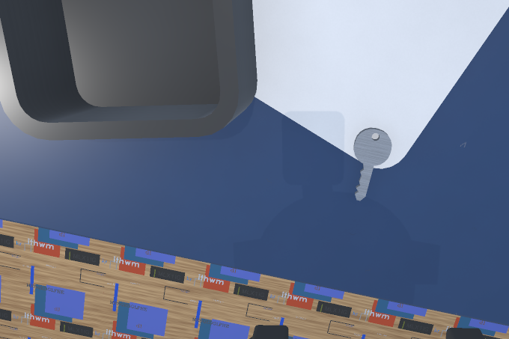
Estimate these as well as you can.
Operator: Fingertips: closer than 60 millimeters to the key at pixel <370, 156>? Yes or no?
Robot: No
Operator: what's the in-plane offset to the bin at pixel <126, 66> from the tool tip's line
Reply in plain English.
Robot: Roughly 111 millimeters left and 53 millimeters up.
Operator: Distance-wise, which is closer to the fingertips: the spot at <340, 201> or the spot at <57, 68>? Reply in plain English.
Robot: That's the spot at <340, 201>.
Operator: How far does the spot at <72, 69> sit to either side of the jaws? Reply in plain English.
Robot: For the spot at <72, 69>: 137 millimeters left.
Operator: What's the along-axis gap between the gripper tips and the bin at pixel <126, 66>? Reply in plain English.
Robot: 143 millimeters in the pointing direction.
